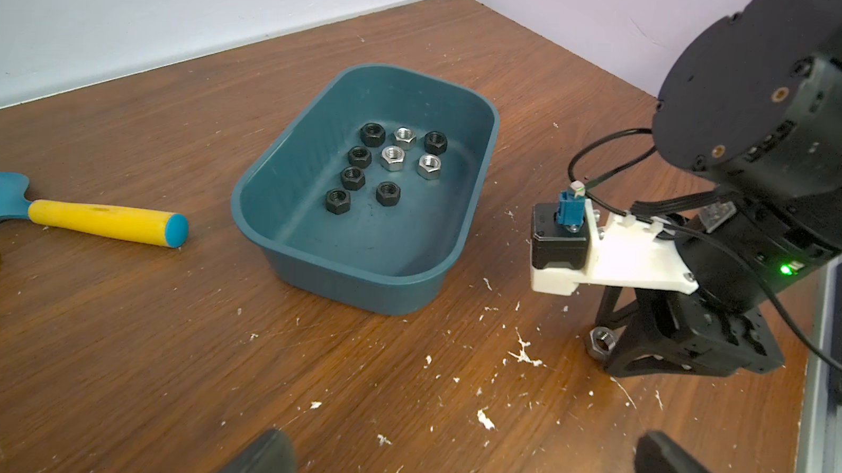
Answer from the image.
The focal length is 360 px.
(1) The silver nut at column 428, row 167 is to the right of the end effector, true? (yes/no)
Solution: no
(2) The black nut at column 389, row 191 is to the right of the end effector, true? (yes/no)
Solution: no
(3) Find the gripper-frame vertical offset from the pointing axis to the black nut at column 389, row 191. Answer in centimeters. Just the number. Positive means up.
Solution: -3.6
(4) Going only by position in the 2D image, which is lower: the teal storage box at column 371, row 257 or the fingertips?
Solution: the fingertips
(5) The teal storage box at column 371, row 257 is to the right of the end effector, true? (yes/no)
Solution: no
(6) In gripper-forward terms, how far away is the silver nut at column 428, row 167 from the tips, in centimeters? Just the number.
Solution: 30.1
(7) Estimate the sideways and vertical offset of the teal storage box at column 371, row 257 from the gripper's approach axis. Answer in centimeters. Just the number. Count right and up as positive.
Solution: [-7.5, -6.7]
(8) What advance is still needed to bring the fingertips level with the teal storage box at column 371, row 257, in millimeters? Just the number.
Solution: 204
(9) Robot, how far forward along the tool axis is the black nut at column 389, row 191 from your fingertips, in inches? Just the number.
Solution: 10.8
